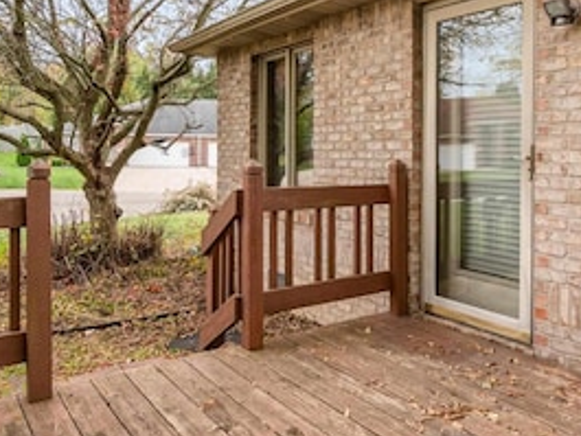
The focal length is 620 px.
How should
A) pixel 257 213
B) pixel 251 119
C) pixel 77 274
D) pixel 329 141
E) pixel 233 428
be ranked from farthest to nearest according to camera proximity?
pixel 77 274
pixel 251 119
pixel 329 141
pixel 257 213
pixel 233 428

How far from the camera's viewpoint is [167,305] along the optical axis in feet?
23.1

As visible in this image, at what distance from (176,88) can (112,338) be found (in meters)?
4.85

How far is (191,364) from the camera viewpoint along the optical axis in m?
3.76

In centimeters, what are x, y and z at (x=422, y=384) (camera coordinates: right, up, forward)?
(70, -85, 323)

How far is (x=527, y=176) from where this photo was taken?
3.60 meters

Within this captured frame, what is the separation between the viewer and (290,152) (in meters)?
6.36

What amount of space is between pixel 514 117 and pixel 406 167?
946mm

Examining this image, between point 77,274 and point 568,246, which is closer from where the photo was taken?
point 568,246

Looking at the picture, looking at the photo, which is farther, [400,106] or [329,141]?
[329,141]

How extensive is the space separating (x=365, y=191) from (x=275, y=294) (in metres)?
0.94

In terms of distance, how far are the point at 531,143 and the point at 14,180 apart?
25.4m

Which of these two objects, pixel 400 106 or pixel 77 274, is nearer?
pixel 400 106

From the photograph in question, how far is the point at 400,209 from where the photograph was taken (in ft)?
14.4

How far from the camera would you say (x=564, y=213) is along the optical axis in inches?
129

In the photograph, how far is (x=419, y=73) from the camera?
441cm

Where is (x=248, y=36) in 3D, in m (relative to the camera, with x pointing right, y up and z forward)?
(-0.39, 1.89, 6.45)

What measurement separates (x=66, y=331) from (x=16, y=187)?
1931 centimetres

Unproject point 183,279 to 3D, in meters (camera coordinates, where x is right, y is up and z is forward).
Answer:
(-1.22, -0.71, 8.04)

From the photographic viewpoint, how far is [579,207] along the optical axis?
3.17 meters

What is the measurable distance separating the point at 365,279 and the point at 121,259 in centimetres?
504

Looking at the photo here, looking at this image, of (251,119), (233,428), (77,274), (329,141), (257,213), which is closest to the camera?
(233,428)

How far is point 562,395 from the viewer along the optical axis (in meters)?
2.95
